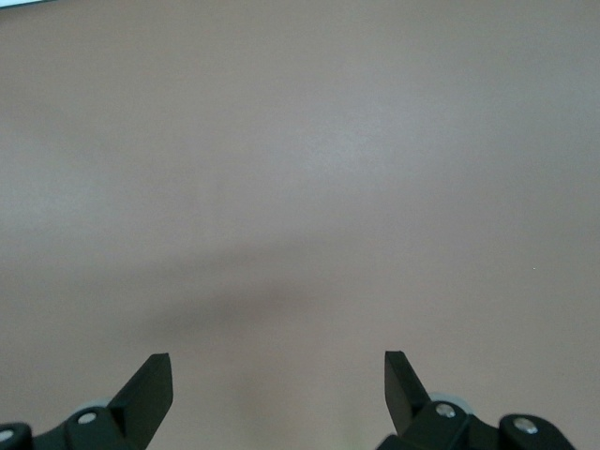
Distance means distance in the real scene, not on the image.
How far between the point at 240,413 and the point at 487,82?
0.746 m

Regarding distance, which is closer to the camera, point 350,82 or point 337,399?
point 350,82

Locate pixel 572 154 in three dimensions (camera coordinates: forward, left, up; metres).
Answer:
(0.624, -0.469, 0.126)

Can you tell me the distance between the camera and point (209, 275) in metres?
0.657

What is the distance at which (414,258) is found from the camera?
648 mm

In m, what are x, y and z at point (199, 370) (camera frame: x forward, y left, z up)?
(0.676, 0.193, -0.270)

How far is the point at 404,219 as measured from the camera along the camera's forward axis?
641 millimetres

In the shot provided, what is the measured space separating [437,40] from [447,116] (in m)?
0.128

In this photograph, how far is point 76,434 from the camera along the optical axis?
9.8cm

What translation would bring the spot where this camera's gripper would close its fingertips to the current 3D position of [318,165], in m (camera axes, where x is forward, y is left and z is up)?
(0.470, -0.039, 0.166)

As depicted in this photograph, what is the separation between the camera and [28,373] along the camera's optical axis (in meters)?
0.682

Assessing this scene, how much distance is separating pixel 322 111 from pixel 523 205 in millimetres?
390

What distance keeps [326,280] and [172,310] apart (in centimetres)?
28.8

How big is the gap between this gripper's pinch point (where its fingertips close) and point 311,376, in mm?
557

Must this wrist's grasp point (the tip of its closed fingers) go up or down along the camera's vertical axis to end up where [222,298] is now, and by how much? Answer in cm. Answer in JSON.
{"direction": "down", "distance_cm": 7.2}

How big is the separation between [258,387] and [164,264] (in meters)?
0.288

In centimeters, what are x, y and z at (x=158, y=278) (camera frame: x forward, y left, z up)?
(65.9, 26.1, -9.6)

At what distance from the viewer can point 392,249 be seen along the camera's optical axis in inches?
25.49

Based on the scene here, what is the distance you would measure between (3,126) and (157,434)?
0.630 meters

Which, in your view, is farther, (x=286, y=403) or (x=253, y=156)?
(x=286, y=403)

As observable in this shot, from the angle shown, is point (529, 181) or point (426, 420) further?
point (529, 181)

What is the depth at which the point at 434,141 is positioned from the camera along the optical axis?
2.053 ft

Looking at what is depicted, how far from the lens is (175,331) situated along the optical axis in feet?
2.194

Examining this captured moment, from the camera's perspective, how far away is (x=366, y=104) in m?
0.621

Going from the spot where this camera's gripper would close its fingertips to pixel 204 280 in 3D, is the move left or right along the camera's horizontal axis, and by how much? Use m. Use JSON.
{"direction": "left", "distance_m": 0.166}
